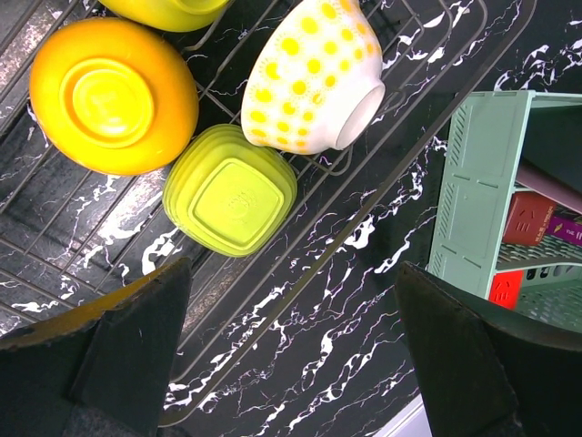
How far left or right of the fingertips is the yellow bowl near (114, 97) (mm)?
left 108

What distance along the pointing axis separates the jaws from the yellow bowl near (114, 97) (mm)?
117

